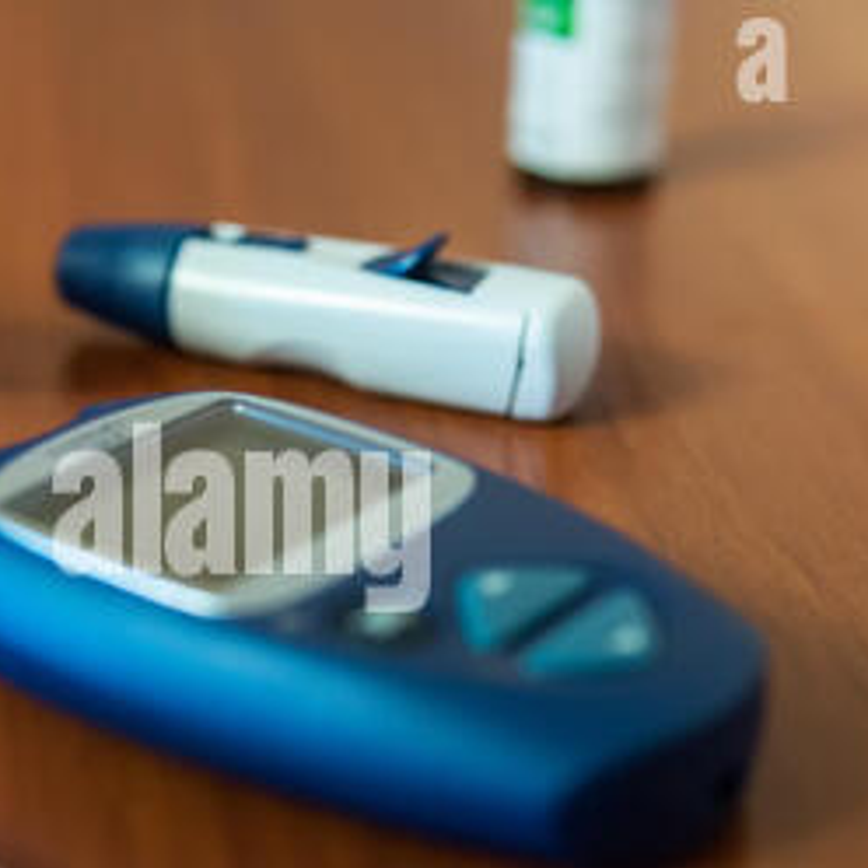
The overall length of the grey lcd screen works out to 47 millimetres.
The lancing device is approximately 18 millimetres in width.
